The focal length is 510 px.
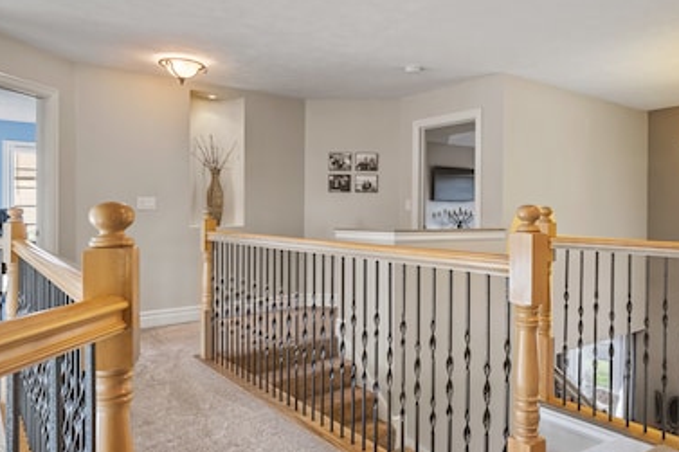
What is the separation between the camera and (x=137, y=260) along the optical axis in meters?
1.16

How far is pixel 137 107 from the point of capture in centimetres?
479

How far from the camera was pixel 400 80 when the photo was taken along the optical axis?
4841 mm

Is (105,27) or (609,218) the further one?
(609,218)

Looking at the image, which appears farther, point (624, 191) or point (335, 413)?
point (624, 191)

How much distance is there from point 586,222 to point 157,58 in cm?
453

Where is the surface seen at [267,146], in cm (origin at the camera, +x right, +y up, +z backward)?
(-74, 84, -545)

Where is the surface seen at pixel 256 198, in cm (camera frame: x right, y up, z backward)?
(-83, 29, -536)

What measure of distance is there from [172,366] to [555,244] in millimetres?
2686

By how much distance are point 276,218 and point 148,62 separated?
1.95 metres

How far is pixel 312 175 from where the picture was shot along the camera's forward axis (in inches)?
225

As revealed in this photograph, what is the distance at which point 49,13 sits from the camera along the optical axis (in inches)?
133

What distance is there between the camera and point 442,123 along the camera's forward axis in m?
5.19

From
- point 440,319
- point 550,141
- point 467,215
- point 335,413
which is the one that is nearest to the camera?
point 335,413

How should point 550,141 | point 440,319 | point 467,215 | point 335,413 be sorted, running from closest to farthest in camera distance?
1. point 335,413
2. point 440,319
3. point 550,141
4. point 467,215

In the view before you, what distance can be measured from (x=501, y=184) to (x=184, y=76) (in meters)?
2.89

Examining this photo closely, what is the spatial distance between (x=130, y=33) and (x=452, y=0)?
2229mm

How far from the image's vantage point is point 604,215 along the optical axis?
5593 mm

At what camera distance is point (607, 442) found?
2931 millimetres

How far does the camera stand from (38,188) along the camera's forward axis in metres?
4.36

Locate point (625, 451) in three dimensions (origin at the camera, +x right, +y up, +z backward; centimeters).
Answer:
(158, -124, -271)

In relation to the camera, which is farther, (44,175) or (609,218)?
(609,218)

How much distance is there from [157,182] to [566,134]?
13.5 ft
